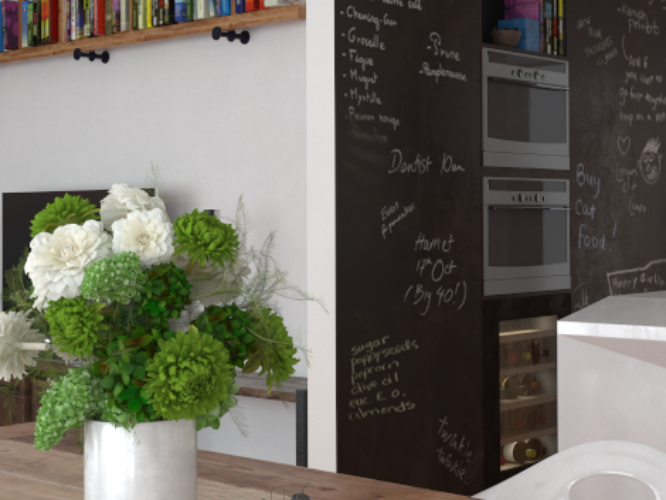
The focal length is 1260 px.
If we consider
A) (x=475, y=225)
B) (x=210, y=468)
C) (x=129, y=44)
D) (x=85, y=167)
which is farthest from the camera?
(x=85, y=167)

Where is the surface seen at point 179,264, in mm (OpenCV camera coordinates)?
(-185, 17, 1557)

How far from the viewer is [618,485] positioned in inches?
121

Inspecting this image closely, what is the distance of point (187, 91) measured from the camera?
5697 millimetres

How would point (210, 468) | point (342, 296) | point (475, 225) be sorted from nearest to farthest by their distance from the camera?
point (210, 468), point (342, 296), point (475, 225)

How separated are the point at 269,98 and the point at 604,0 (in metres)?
1.54

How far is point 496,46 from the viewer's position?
4.90m

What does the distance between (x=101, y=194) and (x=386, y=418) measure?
6.65 feet

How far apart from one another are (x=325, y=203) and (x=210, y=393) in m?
2.90

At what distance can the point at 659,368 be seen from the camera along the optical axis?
3.00 meters

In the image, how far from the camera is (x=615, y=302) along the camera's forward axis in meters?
3.46

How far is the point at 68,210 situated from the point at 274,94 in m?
3.79

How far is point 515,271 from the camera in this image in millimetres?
4982

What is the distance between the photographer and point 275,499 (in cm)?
183

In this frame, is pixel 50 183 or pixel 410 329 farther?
pixel 50 183

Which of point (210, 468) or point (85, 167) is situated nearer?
point (210, 468)

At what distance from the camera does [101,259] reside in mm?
1435

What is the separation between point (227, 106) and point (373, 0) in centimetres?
129

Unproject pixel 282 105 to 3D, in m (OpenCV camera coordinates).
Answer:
(-0.21, -0.60, 5.26)

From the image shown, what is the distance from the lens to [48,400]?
1482 mm

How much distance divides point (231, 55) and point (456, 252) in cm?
145

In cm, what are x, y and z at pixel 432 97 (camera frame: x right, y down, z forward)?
(37, -57, 463)
